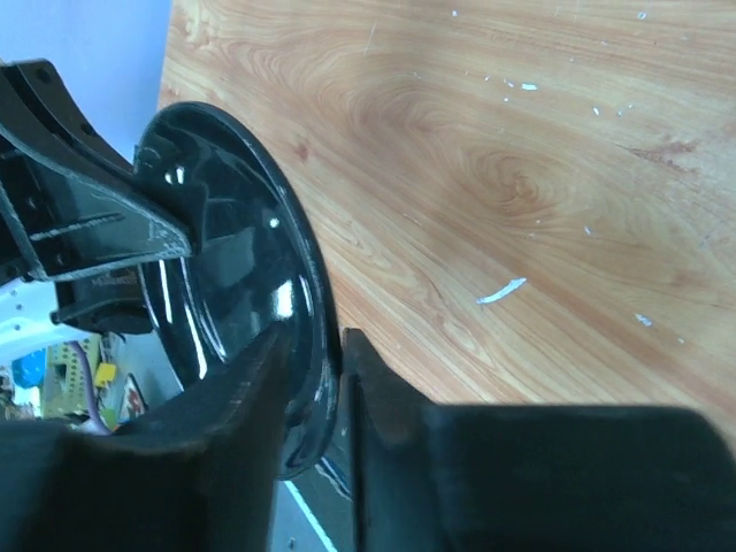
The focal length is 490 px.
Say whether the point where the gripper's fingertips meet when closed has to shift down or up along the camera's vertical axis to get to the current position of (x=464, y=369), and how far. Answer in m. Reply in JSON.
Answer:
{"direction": "down", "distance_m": 0.037}

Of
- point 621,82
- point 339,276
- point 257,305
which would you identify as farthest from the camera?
point 339,276

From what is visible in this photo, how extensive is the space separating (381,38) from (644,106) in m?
0.177

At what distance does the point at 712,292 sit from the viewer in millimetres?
202

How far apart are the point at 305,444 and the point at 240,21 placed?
43.4 cm

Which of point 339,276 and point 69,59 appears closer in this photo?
point 339,276

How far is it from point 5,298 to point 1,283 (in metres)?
0.256

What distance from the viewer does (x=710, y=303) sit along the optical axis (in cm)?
20.3

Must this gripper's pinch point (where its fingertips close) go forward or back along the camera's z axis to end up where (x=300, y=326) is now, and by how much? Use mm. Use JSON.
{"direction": "forward", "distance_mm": 19}

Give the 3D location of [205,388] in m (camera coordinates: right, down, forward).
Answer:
(-0.031, 0.021, 0.092)

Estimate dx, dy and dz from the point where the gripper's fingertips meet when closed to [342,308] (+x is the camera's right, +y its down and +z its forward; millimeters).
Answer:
(-4, 7, 222)

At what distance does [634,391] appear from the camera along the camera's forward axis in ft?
0.738

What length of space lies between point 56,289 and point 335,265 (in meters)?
0.251

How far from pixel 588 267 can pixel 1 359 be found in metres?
0.489

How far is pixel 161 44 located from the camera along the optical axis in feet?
2.072

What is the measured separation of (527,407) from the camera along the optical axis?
1.43 inches

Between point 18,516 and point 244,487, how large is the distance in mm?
47

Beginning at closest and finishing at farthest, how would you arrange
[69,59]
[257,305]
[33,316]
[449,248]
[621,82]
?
[257,305]
[621,82]
[449,248]
[33,316]
[69,59]

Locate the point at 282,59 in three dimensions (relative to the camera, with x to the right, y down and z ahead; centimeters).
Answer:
(-7.3, -18.4, 41.3)

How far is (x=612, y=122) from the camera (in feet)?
0.739

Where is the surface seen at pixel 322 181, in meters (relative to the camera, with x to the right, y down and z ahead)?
(-0.036, -0.073, 0.381)

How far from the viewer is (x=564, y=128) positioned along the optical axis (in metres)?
0.241

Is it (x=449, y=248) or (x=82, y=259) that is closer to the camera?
(x=82, y=259)

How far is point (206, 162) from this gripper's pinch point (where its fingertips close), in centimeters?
8.6

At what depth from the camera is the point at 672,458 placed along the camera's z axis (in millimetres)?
35

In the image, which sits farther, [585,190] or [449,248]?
[449,248]

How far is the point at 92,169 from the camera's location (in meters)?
0.215
